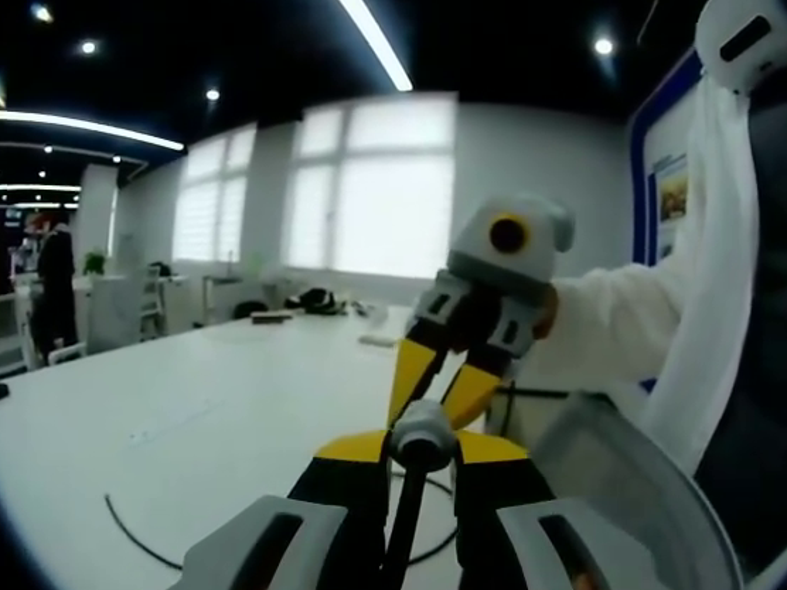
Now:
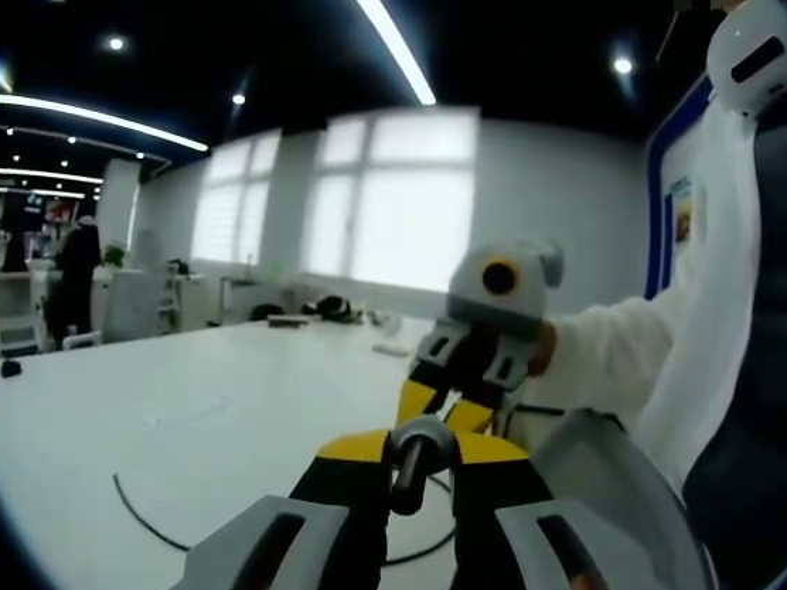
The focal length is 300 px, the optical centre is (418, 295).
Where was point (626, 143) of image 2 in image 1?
[607, 123]
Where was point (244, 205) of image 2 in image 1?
[222, 202]
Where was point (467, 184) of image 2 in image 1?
[447, 169]
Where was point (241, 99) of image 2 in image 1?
[215, 95]
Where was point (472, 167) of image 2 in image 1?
[451, 152]
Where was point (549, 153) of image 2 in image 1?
[530, 135]
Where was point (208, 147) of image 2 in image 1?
[184, 146]
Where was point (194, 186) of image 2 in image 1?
[172, 186]
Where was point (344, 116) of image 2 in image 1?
[320, 106]
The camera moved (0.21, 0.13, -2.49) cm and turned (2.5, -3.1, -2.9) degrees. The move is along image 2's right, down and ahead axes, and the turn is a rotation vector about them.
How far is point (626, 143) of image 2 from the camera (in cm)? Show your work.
In image 1: (607, 123)
Lens distortion: too large to triangulate
Depth by eye ≈ 201.3 cm
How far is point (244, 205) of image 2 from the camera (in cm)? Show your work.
In image 1: (222, 202)
Lens distortion: too large to triangulate
Depth by eye ≈ 310.5 cm
